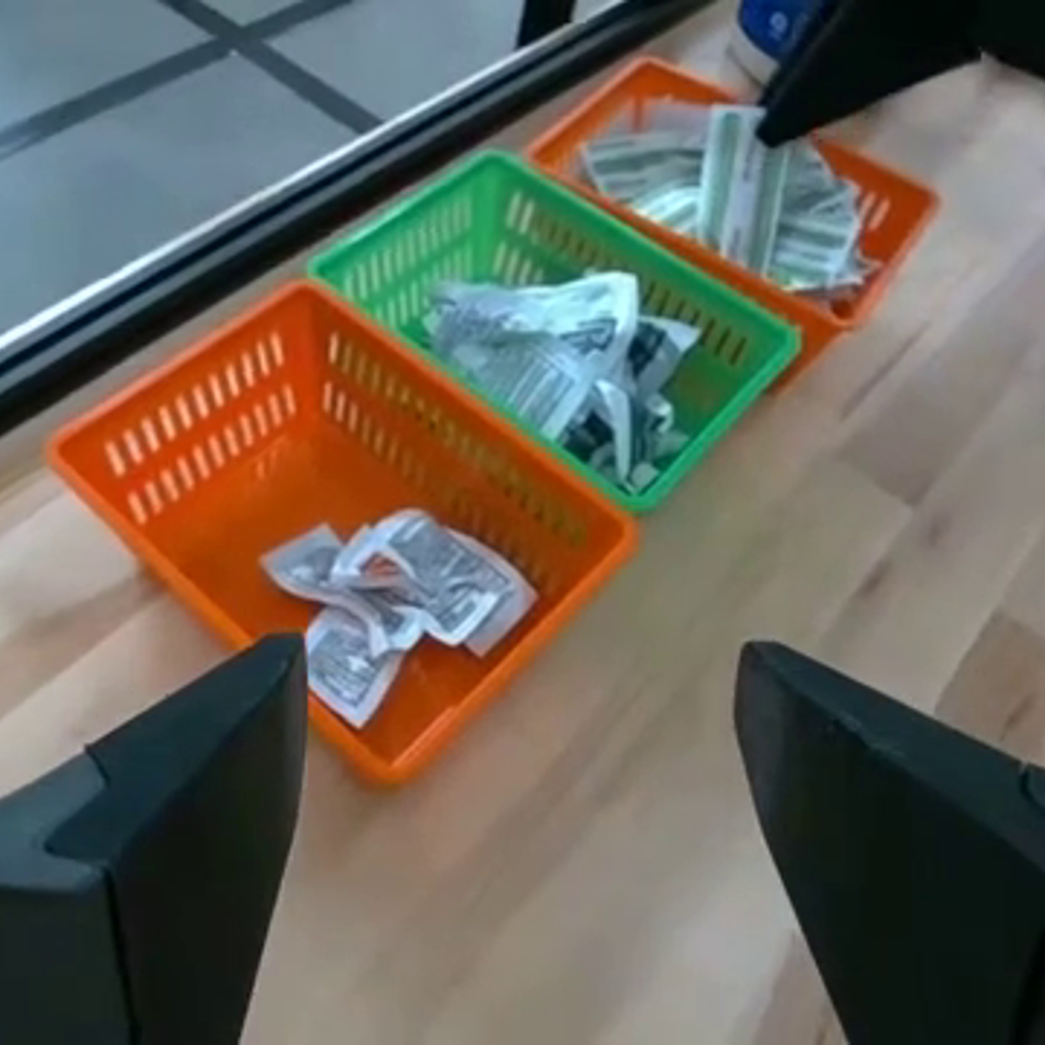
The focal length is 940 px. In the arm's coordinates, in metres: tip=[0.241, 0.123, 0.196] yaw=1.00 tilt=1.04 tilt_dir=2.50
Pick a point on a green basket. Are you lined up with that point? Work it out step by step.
Green basket: at (550, 303)
Going straight down, the gripper lands at: (409, 1041)
Offset right in the picture ≈ 0.043 m
Offset up in the picture ≈ 0.248 m
Picture right, in the arm's axes = (cos(yaw), sin(yaw)) = (cos(1.00), sin(1.00)) = (0.540, 0.841)
Picture up, in the arm's axes = (-sin(yaw), cos(yaw)) = (-0.841, 0.540)
Move = offset right · picture right + offset up · picture up = 0.043 · (0.540, 0.841) + 0.248 · (-0.841, 0.540) = (-0.185, 0.170) m
Target = tip + move = (0.241, 0.123) + (-0.185, 0.170) = (0.056, 0.293) m
Distance to move = √((-0.185)² + 0.170²) = 0.251 m
Lined up (within 0.02 m)? 0.251 ≥ 0.02, so no
